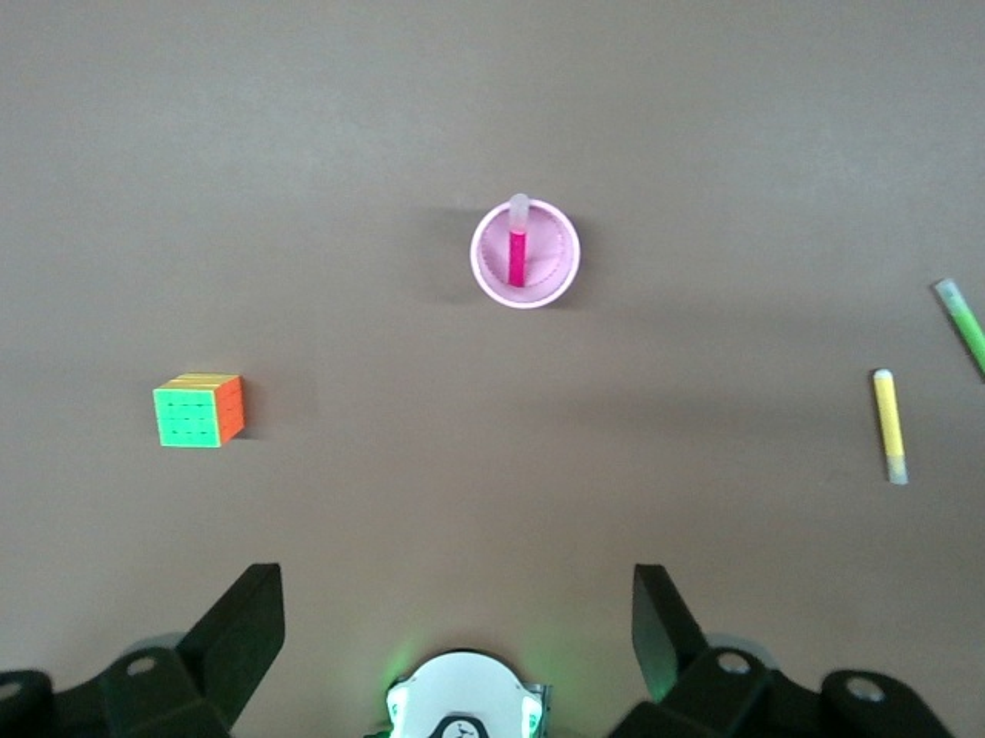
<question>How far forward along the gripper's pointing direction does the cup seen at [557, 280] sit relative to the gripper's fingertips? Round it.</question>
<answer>0.38 m</answer>
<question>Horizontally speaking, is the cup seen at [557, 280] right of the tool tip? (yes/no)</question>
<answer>yes</answer>
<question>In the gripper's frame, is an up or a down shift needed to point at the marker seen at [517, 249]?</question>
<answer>up</answer>
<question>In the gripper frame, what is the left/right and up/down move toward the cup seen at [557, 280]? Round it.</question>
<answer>right 0.06 m; up 0.11 m</answer>
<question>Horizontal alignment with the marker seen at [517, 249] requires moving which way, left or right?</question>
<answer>right</answer>
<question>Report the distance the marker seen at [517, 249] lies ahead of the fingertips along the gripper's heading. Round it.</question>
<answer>0.38 m</answer>
